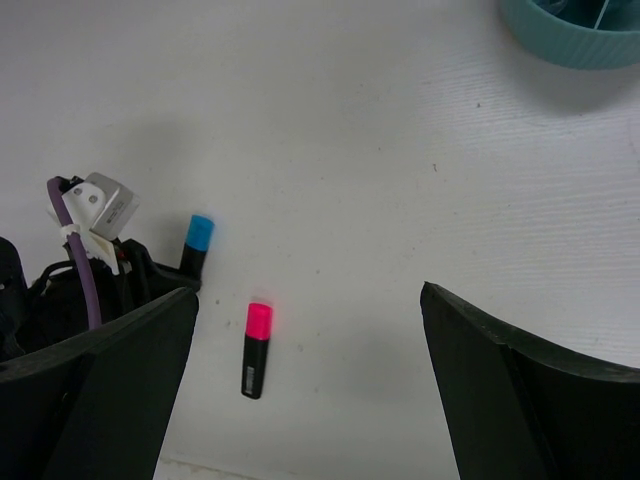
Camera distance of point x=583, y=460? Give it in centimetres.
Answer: 6.1
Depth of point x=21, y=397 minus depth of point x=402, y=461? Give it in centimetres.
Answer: -31.5
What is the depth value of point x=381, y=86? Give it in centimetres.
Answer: 34.4
